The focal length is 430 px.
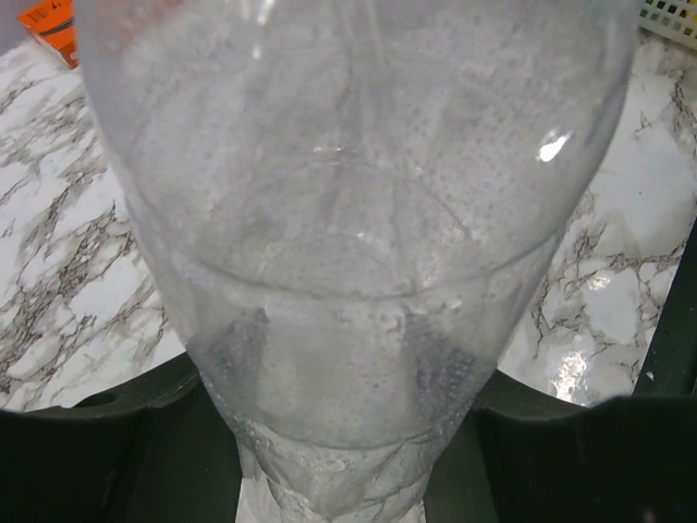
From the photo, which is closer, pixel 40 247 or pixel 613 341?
pixel 613 341

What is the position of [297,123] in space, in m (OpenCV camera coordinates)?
(-0.051, -0.136, 0.405)

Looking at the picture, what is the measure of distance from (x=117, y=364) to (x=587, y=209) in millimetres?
374

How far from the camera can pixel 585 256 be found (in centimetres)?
31.4

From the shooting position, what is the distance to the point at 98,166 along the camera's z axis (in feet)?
1.300

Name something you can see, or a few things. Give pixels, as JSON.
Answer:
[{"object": "bottle", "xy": [359, 272]}]

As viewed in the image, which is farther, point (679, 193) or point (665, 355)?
point (679, 193)

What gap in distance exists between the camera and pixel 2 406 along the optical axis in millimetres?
298

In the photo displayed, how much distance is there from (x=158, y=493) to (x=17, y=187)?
43.8 centimetres

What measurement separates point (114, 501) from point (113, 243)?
339 mm

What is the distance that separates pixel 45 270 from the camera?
347 millimetres

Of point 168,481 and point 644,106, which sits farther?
point 644,106

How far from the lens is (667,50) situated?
0.402m

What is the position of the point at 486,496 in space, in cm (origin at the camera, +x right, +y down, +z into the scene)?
(2.1, 3.6, 6.6)

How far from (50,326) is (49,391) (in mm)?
52

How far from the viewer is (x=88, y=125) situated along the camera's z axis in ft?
1.386

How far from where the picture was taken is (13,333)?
1.062ft

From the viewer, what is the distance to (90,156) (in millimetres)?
402
